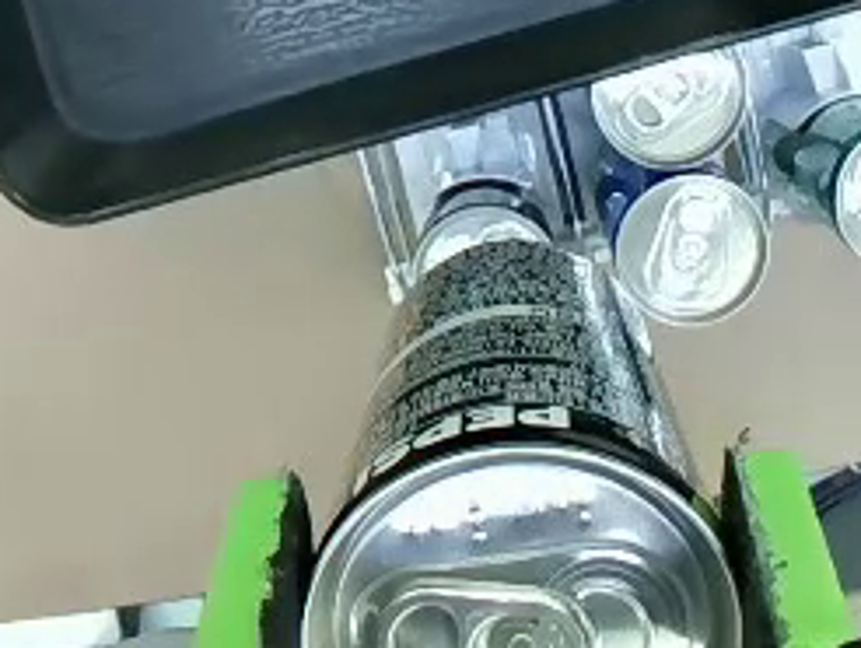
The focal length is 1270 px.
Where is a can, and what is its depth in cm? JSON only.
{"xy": [519, 646], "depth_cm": 12.9}
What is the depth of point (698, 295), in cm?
41.4
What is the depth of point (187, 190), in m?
0.38
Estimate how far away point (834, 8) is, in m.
0.35
